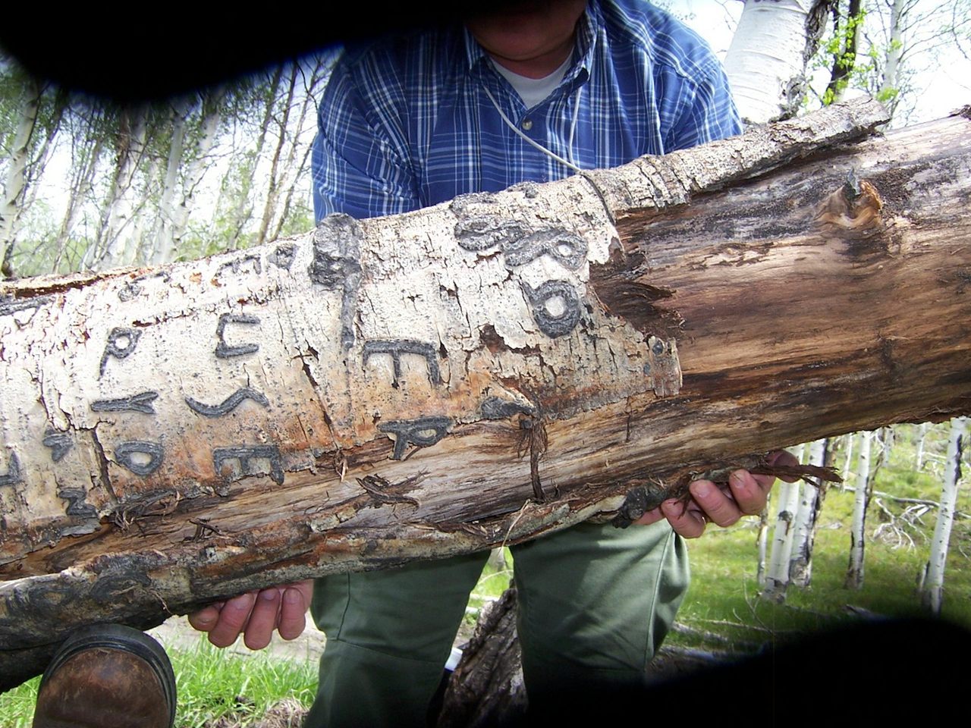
Prompt: How far from the white cord @ column 537, row 142 is the white undershirt @ column 533, row 85? No need to be exact. Tell me briefly.
Response: Just about 81 millimetres.

Prompt: If I'm looking through this camera, how far away is the white cord @ column 537, row 142? No need to be exact. Answer in a sentence.
Response: Its depth is about 964 millimetres.

Prompt: Depth of the white undershirt @ column 533, row 85 from the viewer? No need to be exact. Tell me briefly.
Response: Depth: 987 millimetres.

